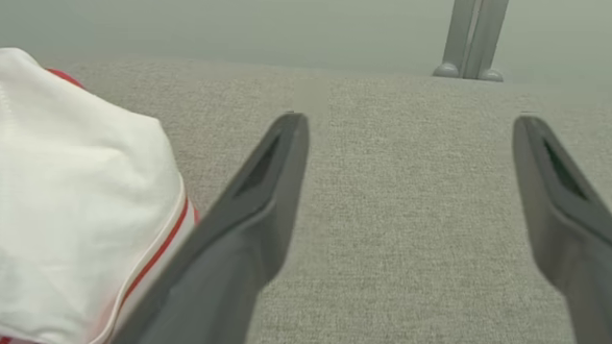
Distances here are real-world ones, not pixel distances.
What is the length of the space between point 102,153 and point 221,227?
159mm

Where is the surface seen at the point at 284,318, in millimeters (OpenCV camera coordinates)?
(-9, 65, 243)

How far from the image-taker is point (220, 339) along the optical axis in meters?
0.073

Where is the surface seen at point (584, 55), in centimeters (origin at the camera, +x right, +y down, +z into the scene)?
(42.4, -17.6, 71.0)

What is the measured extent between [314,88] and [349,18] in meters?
0.337

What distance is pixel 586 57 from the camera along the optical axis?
712mm

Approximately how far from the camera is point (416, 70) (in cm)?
75.3

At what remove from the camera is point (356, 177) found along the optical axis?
12.45 inches

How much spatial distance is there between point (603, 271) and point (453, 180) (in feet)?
0.835

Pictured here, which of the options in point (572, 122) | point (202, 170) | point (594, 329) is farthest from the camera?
point (572, 122)

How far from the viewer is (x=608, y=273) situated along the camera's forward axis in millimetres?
67

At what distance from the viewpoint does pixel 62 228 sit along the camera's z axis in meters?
0.206

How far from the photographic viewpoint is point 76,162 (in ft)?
0.721

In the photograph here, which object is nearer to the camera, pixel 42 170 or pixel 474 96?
pixel 42 170

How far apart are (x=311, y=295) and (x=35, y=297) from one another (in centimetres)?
11.1

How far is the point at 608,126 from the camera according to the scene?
385mm

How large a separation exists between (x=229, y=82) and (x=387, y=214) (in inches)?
7.35

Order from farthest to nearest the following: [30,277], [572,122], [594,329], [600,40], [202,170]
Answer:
1. [600,40]
2. [572,122]
3. [202,170]
4. [30,277]
5. [594,329]

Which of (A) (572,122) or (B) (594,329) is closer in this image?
(B) (594,329)

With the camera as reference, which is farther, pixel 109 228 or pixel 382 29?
pixel 382 29

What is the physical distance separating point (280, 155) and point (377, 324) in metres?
0.167

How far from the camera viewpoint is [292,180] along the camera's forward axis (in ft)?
0.311

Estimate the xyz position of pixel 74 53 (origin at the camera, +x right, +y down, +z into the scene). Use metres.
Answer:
(-0.329, -0.173, 0.771)
